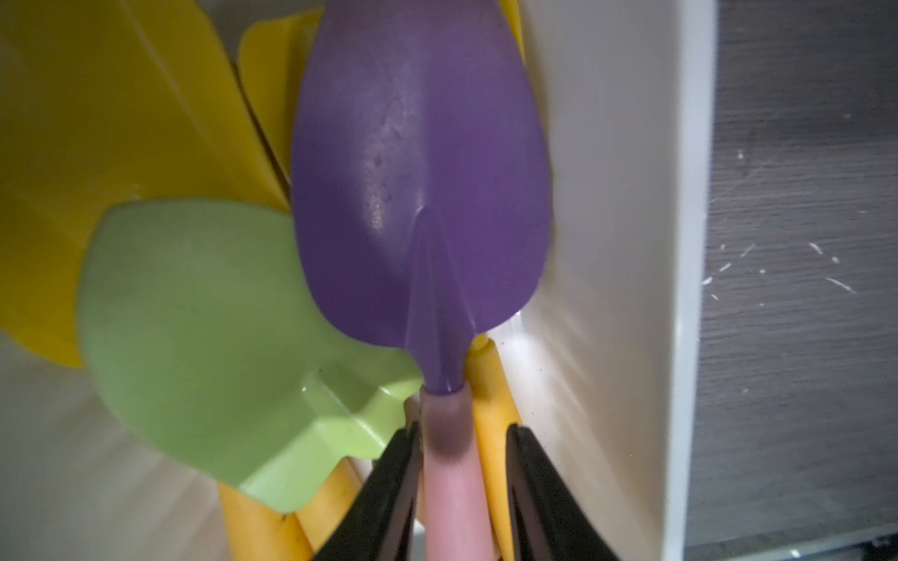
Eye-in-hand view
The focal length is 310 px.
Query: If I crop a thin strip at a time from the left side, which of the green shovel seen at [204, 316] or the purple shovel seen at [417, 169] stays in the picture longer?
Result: the purple shovel
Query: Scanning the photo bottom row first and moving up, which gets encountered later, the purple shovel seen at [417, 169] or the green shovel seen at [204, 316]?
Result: the purple shovel
